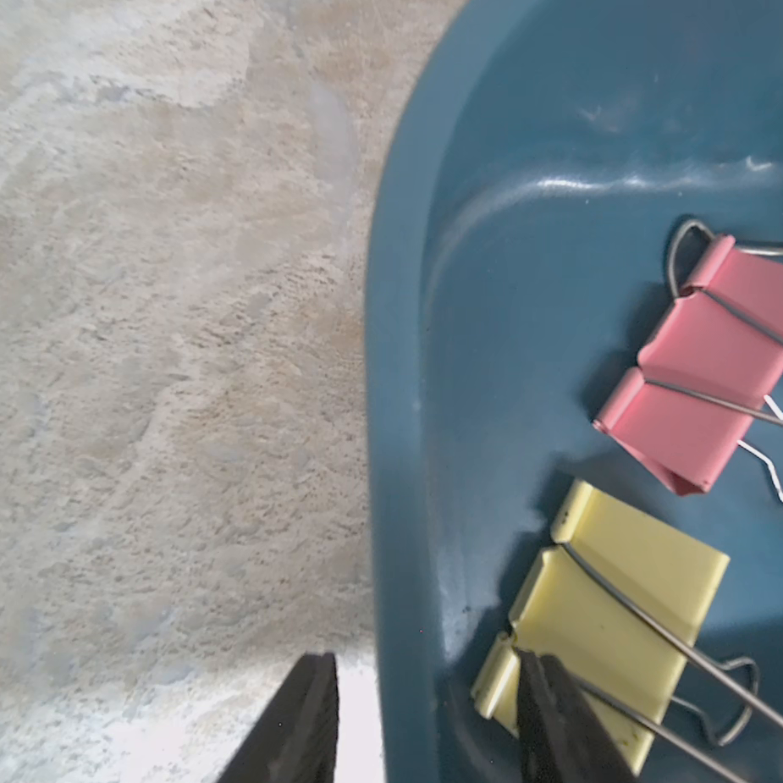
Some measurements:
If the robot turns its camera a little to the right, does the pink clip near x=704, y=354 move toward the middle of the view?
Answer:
yes
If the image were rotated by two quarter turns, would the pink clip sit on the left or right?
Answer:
left
